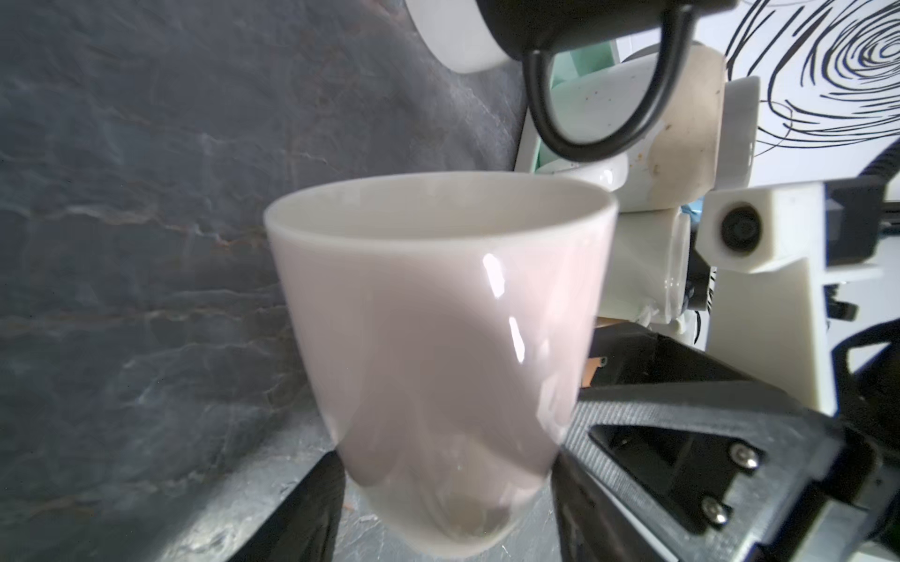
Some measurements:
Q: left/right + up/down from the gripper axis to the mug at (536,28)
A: Right 33 mm / up 114 mm.
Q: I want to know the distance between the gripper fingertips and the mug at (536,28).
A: Approx. 140 mm.
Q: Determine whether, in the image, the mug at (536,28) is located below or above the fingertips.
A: Above.
